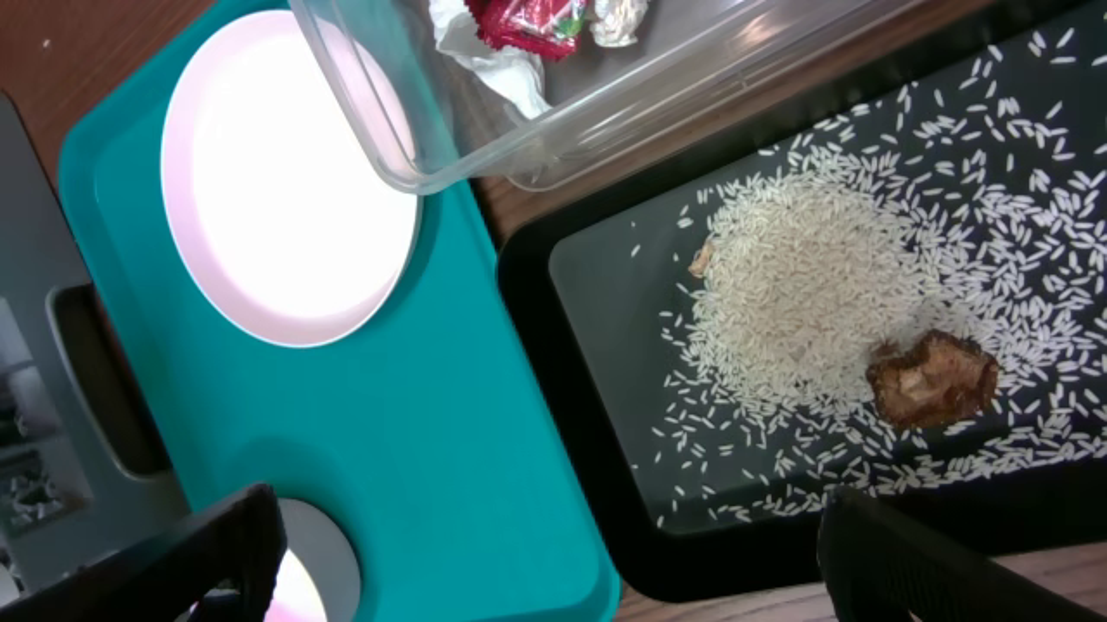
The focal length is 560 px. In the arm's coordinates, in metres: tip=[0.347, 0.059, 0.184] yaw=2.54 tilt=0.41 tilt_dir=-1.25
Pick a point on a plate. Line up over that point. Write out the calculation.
Plate: at (294, 227)
Spot straight below the gripper: (680, 313)
Error right in the picture ≈ -0.230 m
Error up in the picture ≈ 0.037 m
Picture right, in the arm's axes = (cos(yaw), sin(yaw)) = (cos(2.54), sin(2.54)) = (-0.824, 0.566)
Picture up, in the arm's axes = (-sin(yaw), cos(yaw)) = (-0.566, -0.824)
Move = error right × picture right + error up × picture up = -0.230 × (-0.824, 0.566) + 0.037 × (-0.566, -0.824) = (0.169, -0.161) m
New position = tip + move = (0.347, 0.059) + (0.169, -0.161) = (0.516, -0.102) m
Length of the move = √(0.169² + (-0.161)²) = 0.233 m
Lined up already (within 0.02 m)? 0.233 ≥ 0.02, so no
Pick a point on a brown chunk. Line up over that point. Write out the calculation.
Brown chunk: at (936, 382)
Spot straight below the gripper: (680, 313)
Error right in the picture ≈ 0.103 m
Error up in the picture ≈ -0.016 m
Picture right, in the arm's axes = (cos(yaw), sin(yaw)) = (cos(2.54), sin(2.54)) = (-0.824, 0.566)
Picture up, in the arm's axes = (-sin(yaw), cos(yaw)) = (-0.566, -0.824)
Move = error right × picture right + error up × picture up = 0.103 × (-0.824, 0.566) + (-0.016) × (-0.566, -0.824) = (-0.076, 0.071) m
New position = tip + move = (0.347, 0.059) + (-0.076, 0.071) = (0.271, 0.130) m
Length of the move = √((-0.076)² + 0.071²) = 0.104 m
Lined up already (within 0.02 m)? 0.104 ≥ 0.02, so no
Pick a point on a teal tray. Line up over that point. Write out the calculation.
Teal tray: at (390, 424)
Spot straight below the gripper: (680, 313)
Error right in the picture ≈ -0.171 m
Error up in the picture ≈ -0.082 m
Picture right, in the arm's axes = (cos(yaw), sin(yaw)) = (cos(2.54), sin(2.54)) = (-0.824, 0.566)
Picture up, in the arm's axes = (-sin(yaw), cos(yaw)) = (-0.566, -0.824)
Move = error right × picture right + error up × picture up = -0.171 × (-0.824, 0.566) + (-0.082) × (-0.566, -0.824) = (0.187, -0.029) m
New position = tip + move = (0.347, 0.059) + (0.187, -0.029) = (0.534, 0.030) m
Length of the move = √(0.187² + (-0.029)²) = 0.189 m
Lined up already (within 0.02 m)? 0.189 ≥ 0.02, so no
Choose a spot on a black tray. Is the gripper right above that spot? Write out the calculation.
Black tray: at (1035, 508)
Spot straight below the gripper: (680, 313)
Error right in the picture ≈ 0.150 m
Error up in the picture ≈ -0.073 m
Picture right, in the arm's axes = (cos(yaw), sin(yaw)) = (cos(2.54), sin(2.54)) = (-0.824, 0.566)
Picture up, in the arm's axes = (-sin(yaw), cos(yaw)) = (-0.566, -0.824)
Move = error right × picture right + error up × picture up = 0.150 × (-0.824, 0.566) + (-0.073) × (-0.566, -0.824) = (-0.082, 0.145) m
New position = tip + move = (0.347, 0.059) + (-0.082, 0.145) = (0.265, 0.204) m
Length of the move = √((-0.082)² + 0.145²) = 0.167 m
Lined up (within 0.02 m)? 0.167 ≥ 0.02, so no
